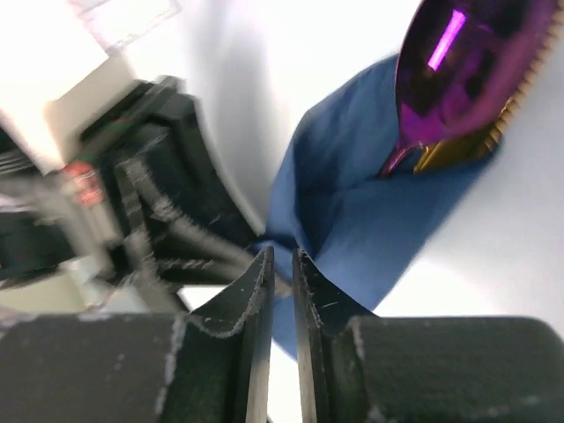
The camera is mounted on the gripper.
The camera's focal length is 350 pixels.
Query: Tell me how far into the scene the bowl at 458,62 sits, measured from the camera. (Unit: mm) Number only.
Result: 96
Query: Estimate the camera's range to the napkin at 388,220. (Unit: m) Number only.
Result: 0.142
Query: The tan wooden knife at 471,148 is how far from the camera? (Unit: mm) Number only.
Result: 113
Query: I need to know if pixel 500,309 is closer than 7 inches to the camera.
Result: Yep.
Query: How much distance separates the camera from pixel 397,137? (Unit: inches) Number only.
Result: 4.9
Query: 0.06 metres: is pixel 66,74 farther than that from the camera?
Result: Yep.
